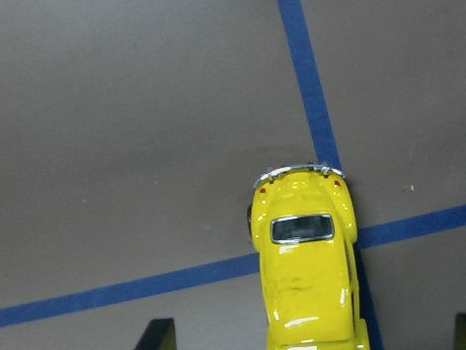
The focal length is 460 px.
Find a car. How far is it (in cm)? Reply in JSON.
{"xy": [301, 217], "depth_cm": 19.6}
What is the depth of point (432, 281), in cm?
22.5
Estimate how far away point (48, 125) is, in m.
0.226
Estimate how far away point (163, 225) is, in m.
0.231
